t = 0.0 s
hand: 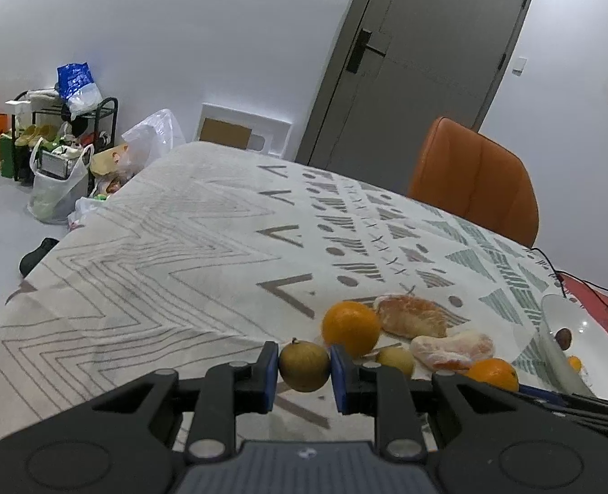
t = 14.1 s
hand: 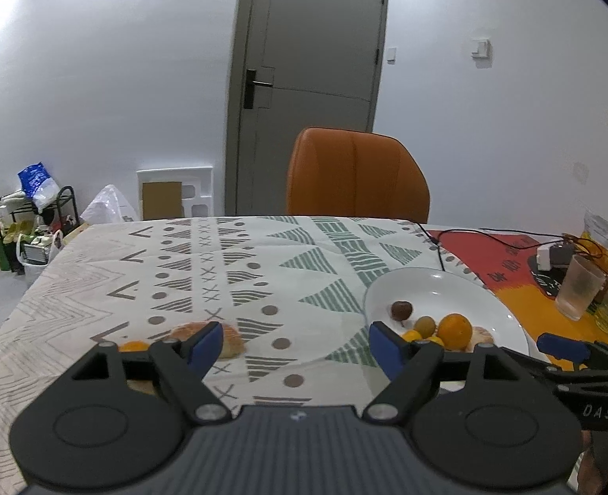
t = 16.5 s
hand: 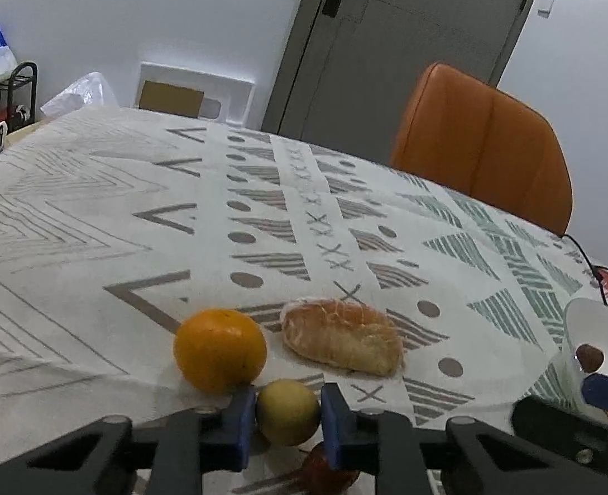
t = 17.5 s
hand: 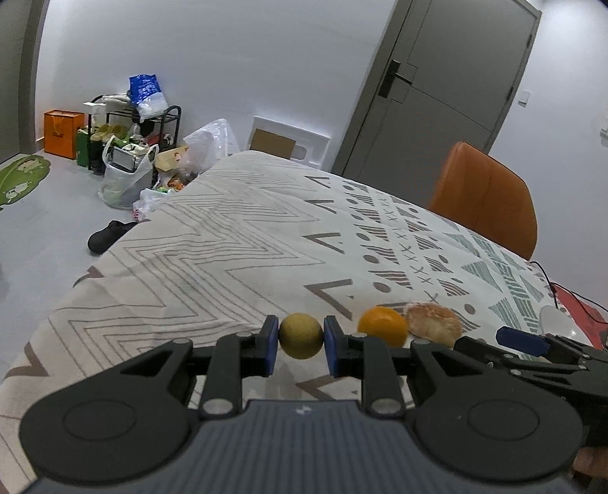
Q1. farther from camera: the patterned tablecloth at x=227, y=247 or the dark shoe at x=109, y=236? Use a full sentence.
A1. Between the patterned tablecloth at x=227, y=247 and the dark shoe at x=109, y=236, the greater distance from the camera belongs to the dark shoe.

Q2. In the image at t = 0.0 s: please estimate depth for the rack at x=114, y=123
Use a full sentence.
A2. The rack at x=114, y=123 is at a depth of 1.47 metres.

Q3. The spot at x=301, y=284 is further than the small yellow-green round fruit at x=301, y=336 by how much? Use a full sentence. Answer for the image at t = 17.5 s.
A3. Relative to the camera, the spot at x=301, y=284 is deeper than the small yellow-green round fruit at x=301, y=336 by 0.10 metres.

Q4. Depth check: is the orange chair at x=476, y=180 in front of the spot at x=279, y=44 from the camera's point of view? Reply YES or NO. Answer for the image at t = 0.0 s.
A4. YES.

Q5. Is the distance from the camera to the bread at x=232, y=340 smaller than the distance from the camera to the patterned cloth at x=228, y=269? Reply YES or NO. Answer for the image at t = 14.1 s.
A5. YES.

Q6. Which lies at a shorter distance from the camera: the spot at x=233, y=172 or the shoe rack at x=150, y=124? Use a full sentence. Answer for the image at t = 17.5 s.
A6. Between the spot at x=233, y=172 and the shoe rack at x=150, y=124, the one closer to the camera is the spot at x=233, y=172.

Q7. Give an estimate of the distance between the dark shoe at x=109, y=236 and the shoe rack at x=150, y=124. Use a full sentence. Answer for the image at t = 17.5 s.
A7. As the crow flies, the dark shoe at x=109, y=236 to the shoe rack at x=150, y=124 is 0.77 metres.

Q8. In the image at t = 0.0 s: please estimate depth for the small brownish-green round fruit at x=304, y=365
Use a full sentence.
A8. The range from the camera to the small brownish-green round fruit at x=304, y=365 is 0.13 metres.

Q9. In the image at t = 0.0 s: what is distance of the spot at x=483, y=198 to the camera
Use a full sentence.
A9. Along the camera's viewing axis, the spot at x=483, y=198 is 0.82 metres out.

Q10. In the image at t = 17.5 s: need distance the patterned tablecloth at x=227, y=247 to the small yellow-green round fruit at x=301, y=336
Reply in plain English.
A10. Straight-line distance, the patterned tablecloth at x=227, y=247 to the small yellow-green round fruit at x=301, y=336: 0.14 metres.

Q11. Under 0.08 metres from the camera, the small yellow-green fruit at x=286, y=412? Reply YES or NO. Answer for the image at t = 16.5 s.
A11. NO.

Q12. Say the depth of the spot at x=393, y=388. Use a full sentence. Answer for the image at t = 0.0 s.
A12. Measured from the camera, the spot at x=393, y=388 is 0.09 metres away.

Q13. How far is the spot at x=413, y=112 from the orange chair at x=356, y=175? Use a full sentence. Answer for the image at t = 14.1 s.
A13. Measured point to point, the spot at x=413, y=112 and the orange chair at x=356, y=175 are 0.77 metres apart.

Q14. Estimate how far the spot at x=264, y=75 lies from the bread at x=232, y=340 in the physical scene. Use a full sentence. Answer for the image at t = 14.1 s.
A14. Measured point to point, the bread at x=232, y=340 and the spot at x=264, y=75 are 1.56 metres apart.

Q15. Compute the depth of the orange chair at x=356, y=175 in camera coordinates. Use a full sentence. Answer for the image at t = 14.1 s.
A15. From the look of it, the orange chair at x=356, y=175 is 0.85 metres from the camera.

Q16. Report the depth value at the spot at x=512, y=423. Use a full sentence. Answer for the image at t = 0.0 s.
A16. The range from the camera to the spot at x=512, y=423 is 0.06 metres.

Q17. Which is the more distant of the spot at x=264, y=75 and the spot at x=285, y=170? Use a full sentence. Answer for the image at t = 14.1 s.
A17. When the spot at x=264, y=75 and the spot at x=285, y=170 are compared by camera distance, the farther is the spot at x=285, y=170.

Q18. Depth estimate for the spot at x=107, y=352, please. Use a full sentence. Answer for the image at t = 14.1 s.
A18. Relative to the camera, the spot at x=107, y=352 sits at a depth of 0.08 metres.

